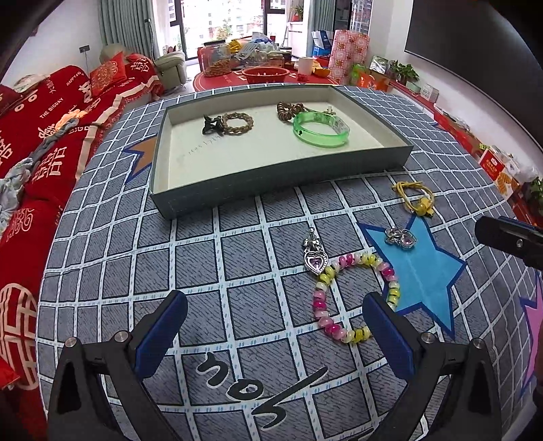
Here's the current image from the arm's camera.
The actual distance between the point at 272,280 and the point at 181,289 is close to 2.7 in.
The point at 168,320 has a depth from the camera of 3.3 in.
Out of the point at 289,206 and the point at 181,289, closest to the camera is the point at 181,289.
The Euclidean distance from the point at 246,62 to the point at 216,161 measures 43.4 in.
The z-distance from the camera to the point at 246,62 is 34.7 in.
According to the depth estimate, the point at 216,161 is 8.5 in from the camera.
